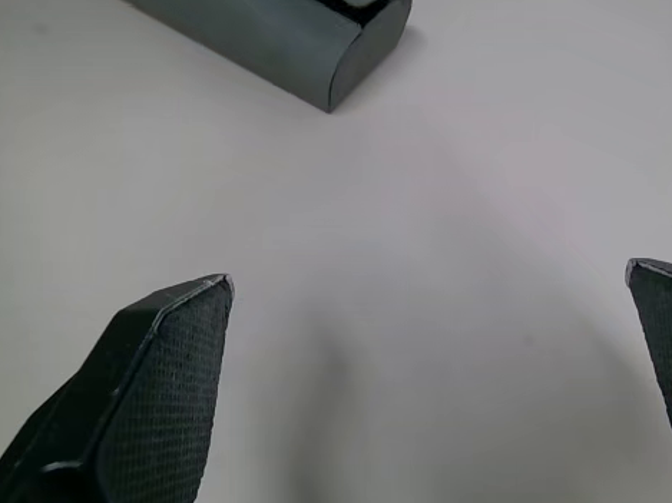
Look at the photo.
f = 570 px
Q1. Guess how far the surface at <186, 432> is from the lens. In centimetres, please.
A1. Close to 7.8 centimetres.

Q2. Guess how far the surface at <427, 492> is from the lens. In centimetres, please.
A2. Close to 13.5 centimetres.

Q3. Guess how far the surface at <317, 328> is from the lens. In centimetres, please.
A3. Close to 15.7 centimetres.

